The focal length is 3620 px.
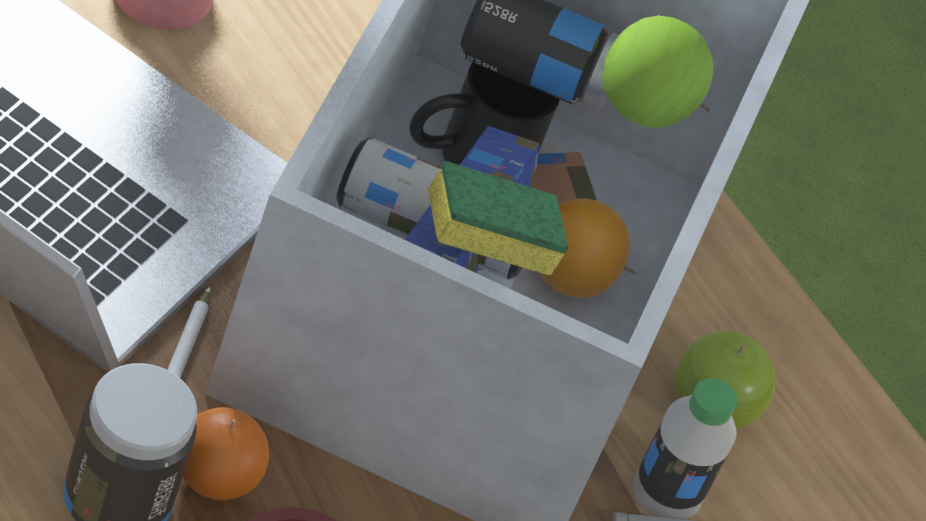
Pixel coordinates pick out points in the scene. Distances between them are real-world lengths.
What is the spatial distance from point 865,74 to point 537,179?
111.2 centimetres

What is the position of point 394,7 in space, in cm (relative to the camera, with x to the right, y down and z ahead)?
(-4.6, -16.9, 242.6)

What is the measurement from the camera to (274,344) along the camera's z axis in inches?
94.62

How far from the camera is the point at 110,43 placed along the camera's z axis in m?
2.62

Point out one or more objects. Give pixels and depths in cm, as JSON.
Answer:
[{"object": "sponge", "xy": [497, 218], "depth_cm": 238.3}, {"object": "bottle", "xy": [687, 451], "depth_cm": 243.8}]

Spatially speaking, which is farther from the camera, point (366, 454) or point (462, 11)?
point (462, 11)

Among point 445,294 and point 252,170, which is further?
point 252,170

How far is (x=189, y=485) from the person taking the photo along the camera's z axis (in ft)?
7.89

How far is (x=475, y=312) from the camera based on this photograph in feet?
7.57

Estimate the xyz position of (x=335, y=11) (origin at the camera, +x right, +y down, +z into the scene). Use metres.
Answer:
(-0.096, -0.186, 2.714)

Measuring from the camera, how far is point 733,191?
3.56m

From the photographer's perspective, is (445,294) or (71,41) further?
(71,41)

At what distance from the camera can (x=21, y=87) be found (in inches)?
101.49

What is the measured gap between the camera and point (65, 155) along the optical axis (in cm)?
254.9

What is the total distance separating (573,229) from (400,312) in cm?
24.9

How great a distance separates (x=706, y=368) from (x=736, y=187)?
106.0 cm

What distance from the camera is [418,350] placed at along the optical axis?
235.4 cm

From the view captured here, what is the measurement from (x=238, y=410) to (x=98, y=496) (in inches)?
4.78
